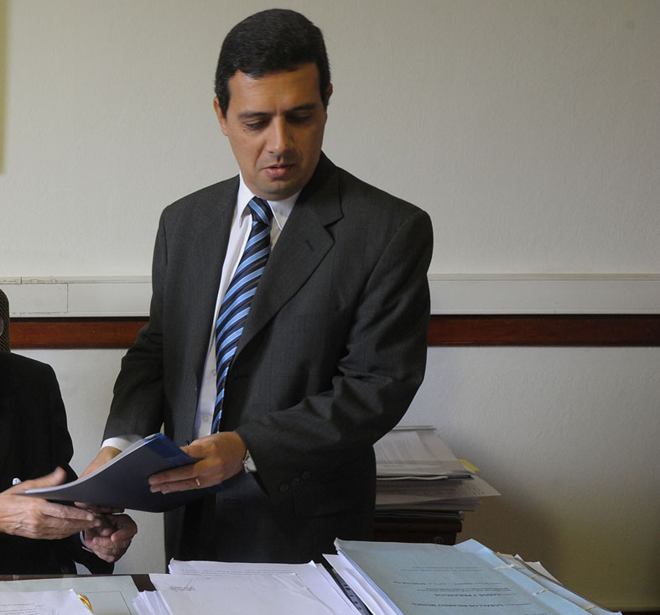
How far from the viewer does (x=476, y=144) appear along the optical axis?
2.48m

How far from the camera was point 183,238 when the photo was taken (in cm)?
161

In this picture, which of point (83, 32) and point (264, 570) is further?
point (83, 32)

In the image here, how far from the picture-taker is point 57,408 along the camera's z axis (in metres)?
1.69

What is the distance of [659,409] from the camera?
2.64m

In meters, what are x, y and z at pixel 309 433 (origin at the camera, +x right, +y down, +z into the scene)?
(-0.04, 0.22, 1.38)

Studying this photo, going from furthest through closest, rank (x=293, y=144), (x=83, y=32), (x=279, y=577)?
(x=83, y=32) > (x=293, y=144) > (x=279, y=577)

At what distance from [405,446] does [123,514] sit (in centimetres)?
107

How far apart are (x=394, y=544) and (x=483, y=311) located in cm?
137

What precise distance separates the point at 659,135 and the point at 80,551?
2.10 meters

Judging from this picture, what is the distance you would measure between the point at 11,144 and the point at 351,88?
1029mm

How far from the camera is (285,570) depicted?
1160mm

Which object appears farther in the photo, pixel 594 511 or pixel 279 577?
pixel 594 511

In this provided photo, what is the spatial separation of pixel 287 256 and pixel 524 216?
1255 mm

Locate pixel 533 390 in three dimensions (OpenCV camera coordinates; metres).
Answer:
(0.66, 0.27, 2.58)

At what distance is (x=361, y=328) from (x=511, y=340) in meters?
1.19

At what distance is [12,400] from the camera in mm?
1647

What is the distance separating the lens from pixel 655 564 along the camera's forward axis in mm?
2676

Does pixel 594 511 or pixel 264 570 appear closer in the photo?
pixel 264 570

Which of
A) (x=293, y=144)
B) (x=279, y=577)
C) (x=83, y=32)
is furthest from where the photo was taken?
(x=83, y=32)

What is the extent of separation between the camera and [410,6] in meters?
2.41

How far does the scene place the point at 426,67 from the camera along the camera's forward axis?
2.43m

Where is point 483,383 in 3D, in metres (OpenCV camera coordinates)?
(0.50, 0.24, 2.56)
